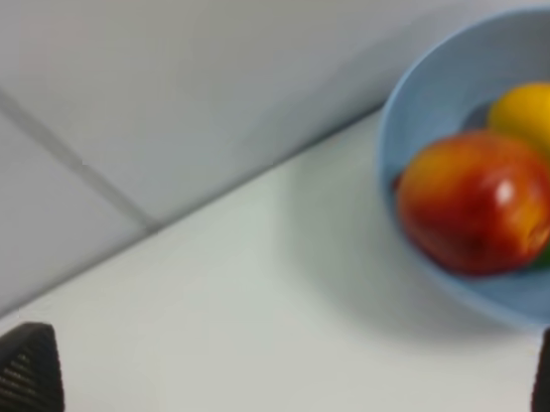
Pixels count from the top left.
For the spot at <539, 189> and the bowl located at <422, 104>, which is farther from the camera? The bowl located at <422, 104>
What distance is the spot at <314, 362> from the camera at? Approx. 37.0 cm
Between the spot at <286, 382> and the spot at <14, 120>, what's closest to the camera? The spot at <14, 120>
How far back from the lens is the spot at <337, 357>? Approx. 37.0 cm
